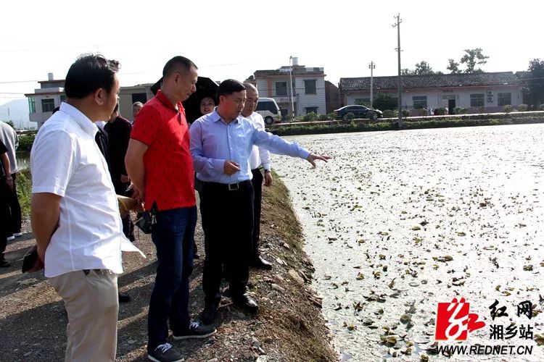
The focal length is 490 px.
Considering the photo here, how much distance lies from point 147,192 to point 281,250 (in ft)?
10.7

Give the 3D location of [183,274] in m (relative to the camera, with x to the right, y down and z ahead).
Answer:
(-0.65, 0.69, 3.62)

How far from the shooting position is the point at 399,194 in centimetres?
1091

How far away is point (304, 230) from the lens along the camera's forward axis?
27.8ft

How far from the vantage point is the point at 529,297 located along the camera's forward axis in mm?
4895

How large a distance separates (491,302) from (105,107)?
13.7ft

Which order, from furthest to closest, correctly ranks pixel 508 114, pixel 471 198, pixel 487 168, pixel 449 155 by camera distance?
pixel 508 114 > pixel 449 155 > pixel 487 168 > pixel 471 198

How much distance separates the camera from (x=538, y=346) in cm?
399

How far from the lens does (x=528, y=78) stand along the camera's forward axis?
206ft

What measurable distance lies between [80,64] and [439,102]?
208ft

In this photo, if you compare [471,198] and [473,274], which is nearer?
[473,274]

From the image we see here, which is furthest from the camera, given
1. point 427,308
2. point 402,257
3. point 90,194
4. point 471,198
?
point 471,198

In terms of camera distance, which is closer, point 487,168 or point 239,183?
point 239,183

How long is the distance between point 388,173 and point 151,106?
1177 cm

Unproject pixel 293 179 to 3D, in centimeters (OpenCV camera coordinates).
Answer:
(64, -3, 1467)

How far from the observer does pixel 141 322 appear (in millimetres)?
4109

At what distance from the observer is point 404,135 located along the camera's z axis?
105 feet

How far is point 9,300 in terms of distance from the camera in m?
4.77

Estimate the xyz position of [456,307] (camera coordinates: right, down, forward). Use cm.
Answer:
(182, 125, 484)

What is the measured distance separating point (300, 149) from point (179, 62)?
1.41 metres

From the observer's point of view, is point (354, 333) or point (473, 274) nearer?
point (354, 333)

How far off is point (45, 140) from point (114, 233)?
55 cm

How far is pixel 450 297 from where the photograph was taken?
5.09m
